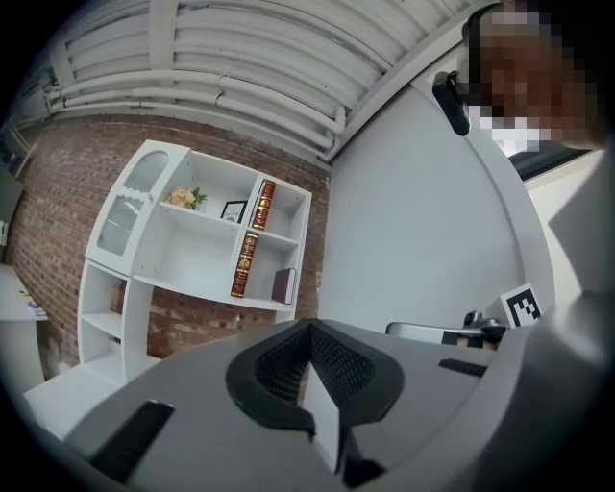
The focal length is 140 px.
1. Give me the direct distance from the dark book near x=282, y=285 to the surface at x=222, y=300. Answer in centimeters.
27.2 centimeters.
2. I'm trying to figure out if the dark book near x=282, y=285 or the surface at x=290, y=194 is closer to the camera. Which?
The dark book near x=282, y=285.
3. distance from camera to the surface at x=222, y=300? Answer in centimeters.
49.5 centimeters.
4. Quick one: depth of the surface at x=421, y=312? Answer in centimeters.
44.0 centimeters.
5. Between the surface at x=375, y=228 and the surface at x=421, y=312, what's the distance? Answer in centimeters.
47.9 centimeters.
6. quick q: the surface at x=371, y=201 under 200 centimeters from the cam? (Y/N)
Y.
